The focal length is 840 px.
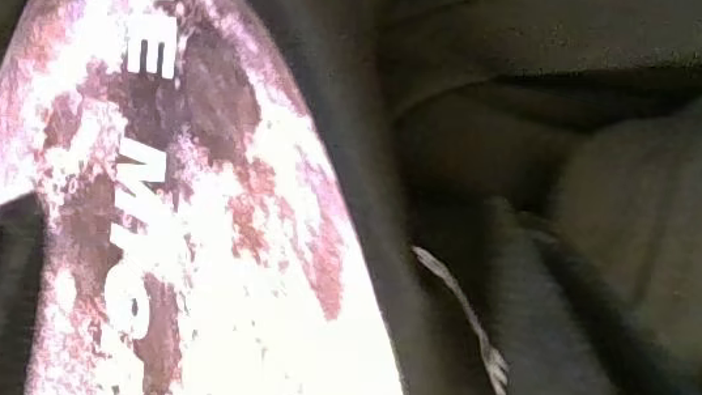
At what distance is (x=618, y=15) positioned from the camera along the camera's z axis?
0.542 ft

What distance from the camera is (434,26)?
0.172 meters

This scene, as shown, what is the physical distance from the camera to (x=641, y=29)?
165 mm

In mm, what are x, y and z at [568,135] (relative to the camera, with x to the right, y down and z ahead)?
(41, -12, 175)

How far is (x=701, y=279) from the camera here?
167 millimetres

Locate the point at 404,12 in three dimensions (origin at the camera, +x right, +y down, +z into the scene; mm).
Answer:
(10, -36, 171)

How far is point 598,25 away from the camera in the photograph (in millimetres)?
166

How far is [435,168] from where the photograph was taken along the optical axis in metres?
0.179

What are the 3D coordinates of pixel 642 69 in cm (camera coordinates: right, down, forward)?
(5.2, -2.3, 16.8)

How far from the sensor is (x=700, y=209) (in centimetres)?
16.4

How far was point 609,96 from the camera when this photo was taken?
0.566 ft

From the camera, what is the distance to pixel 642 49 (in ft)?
0.543
